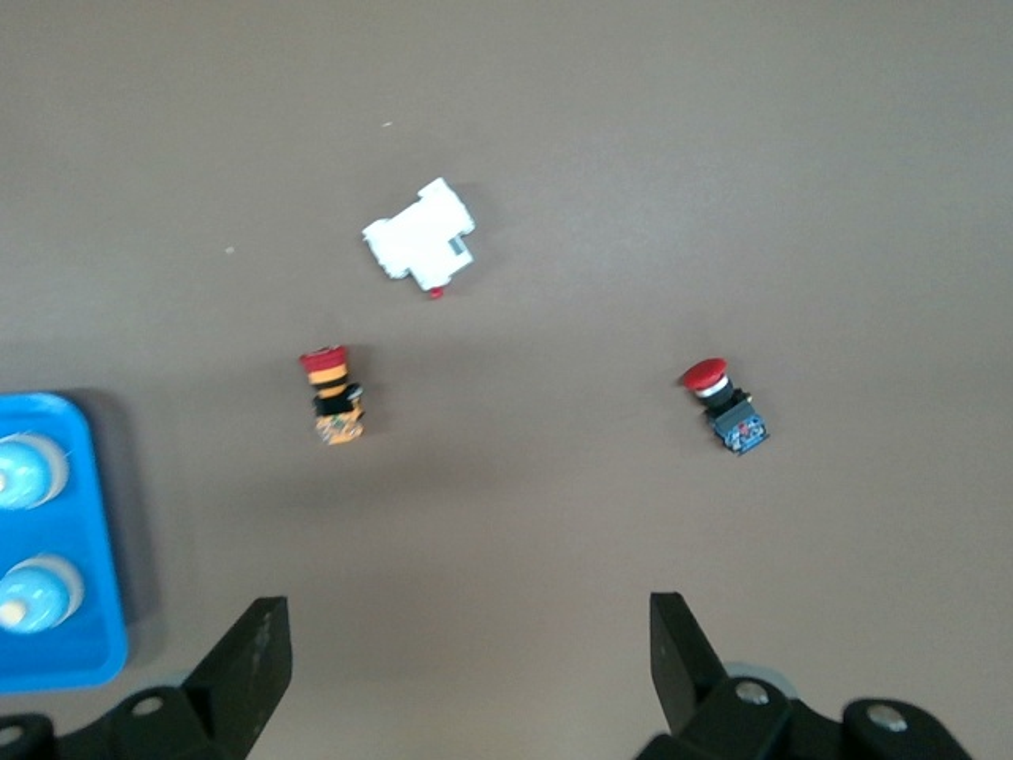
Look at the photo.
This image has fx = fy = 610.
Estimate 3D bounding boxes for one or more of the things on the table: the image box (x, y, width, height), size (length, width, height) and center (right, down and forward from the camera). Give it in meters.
- small bottle with red cap: [682, 358, 87, 96]; [0.081, 0.038, 0.029]; [0.183, 0.021, 0.514] m

